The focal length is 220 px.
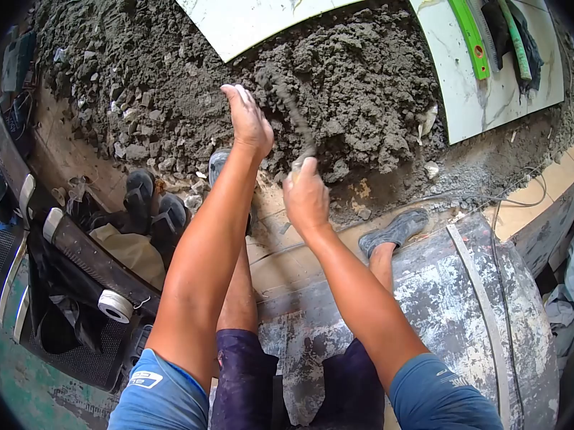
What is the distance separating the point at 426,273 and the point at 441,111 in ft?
1.88

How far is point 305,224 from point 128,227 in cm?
71.9

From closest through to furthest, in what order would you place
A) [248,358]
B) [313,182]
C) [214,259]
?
[214,259] < [313,182] < [248,358]

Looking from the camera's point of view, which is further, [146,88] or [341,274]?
[146,88]

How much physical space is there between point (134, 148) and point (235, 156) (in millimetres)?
421

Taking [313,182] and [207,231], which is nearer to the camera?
[207,231]

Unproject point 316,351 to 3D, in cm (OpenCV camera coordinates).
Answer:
(11.7, 54.3, 75.3)

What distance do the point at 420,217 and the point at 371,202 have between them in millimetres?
183

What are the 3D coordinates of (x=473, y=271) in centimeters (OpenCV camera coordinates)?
(66.0, 19.8, 55.4)

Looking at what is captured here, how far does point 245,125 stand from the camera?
0.30 m

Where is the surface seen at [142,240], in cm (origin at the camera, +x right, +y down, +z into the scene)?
(-52.6, 9.1, 67.4)

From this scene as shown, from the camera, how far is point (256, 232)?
0.76 meters

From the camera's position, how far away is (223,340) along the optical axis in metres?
0.43

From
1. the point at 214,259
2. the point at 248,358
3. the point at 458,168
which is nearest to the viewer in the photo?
the point at 214,259

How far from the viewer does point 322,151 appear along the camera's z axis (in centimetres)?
46.8

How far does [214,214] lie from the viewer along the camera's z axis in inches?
10.79

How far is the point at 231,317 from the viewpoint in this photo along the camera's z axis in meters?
0.47

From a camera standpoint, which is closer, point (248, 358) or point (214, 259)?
point (214, 259)

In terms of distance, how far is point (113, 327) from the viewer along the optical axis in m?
0.50

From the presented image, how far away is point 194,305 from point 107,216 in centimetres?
75.5

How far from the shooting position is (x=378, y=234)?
2.296 ft

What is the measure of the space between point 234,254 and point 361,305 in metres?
0.20

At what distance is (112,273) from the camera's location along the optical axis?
1.036 feet
